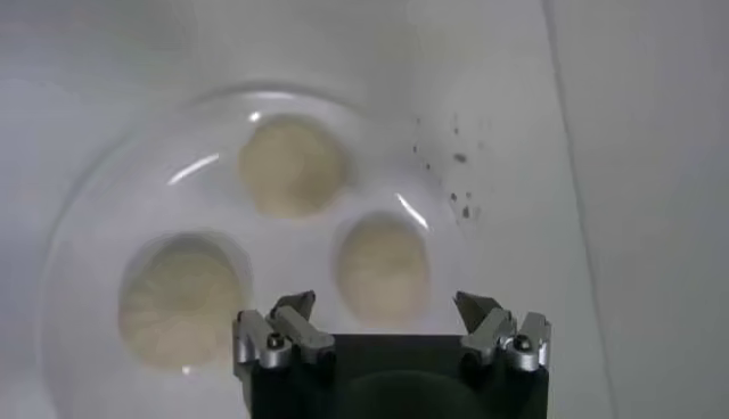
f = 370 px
Now find how far the point at [633, 326] is from the point at [301, 263]. Use cm.
Answer: 34.9 centimetres.
What's the range from the camera to the point at [633, 326], in cm?
Answer: 38.5 centimetres.
Which is closest to the camera between the point at [301, 263] and the point at [619, 240]?
Answer: The point at [301, 263].
I want to know how far the point at [709, 29] is from the camera. Use cm.
Answer: 34.3 centimetres.
What's the as-the-crow-flies distance from the point at [584, 352] to the point at [619, 240], in cm?
Answer: 12.2 centimetres.
